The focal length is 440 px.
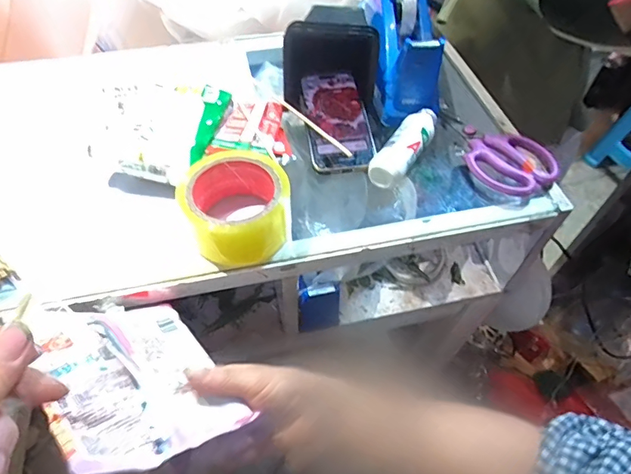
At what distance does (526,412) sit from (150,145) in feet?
3.44

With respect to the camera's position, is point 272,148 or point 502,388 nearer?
point 272,148

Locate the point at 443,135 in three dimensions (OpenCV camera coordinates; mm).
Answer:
(166, -132, 570)

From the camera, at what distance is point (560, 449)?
315 millimetres

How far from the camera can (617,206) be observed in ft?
2.87

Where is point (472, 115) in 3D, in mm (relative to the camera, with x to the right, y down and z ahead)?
(214, -165, 598)

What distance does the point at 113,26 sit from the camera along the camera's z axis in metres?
1.11

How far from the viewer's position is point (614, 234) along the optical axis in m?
0.88

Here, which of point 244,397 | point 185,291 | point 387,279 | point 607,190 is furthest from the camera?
point 607,190

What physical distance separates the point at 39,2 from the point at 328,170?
713mm

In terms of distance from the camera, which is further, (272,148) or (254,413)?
(272,148)

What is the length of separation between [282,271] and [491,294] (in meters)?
0.32

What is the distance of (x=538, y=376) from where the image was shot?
1.13m

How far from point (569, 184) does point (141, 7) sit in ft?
4.68

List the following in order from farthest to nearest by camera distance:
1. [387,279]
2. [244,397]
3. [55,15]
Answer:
[55,15] > [387,279] > [244,397]

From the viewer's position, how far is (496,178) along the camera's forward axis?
477 mm

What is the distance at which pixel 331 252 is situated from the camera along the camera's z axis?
1.420 feet

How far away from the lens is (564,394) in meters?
1.10

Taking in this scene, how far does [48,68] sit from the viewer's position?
0.63 m

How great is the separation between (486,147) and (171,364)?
40.3 cm

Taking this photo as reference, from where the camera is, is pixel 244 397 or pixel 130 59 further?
pixel 130 59

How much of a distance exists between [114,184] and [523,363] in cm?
110.5

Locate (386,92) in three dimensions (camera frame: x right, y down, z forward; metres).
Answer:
(0.086, -0.176, 0.536)
